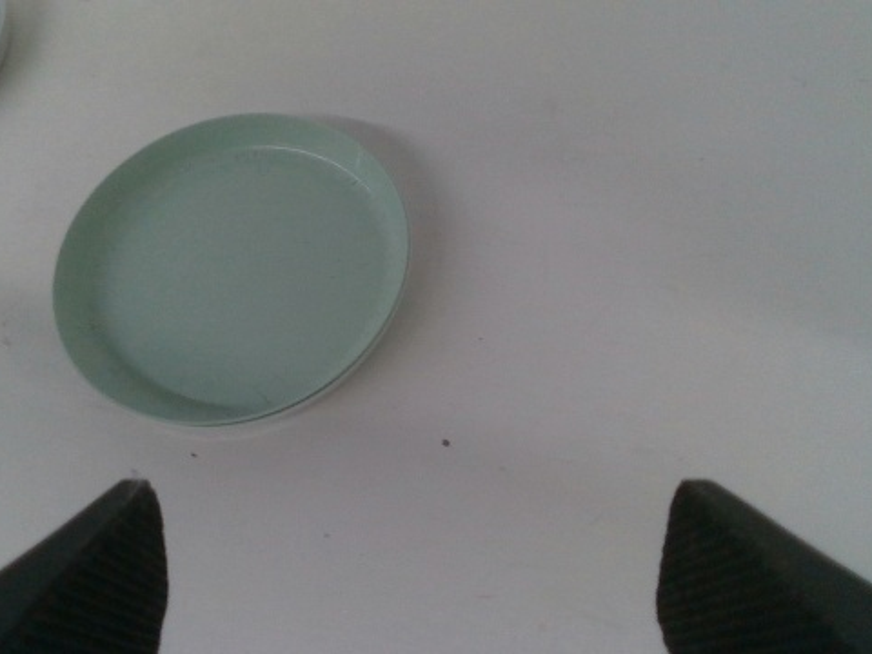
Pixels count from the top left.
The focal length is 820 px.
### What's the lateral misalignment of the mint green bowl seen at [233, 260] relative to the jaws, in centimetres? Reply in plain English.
Lining my fingers up with the mint green bowl seen at [233, 260] takes a sideways move of 8 centimetres to the left.

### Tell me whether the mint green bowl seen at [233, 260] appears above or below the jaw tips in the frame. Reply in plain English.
The mint green bowl seen at [233, 260] appears above the jaw tips in the frame.

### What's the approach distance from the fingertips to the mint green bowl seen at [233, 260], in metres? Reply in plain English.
Ignoring sideways offset, the mint green bowl seen at [233, 260] is ahead of the fingertips along the tool axis by 0.33 metres.

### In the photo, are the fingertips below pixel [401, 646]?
No.

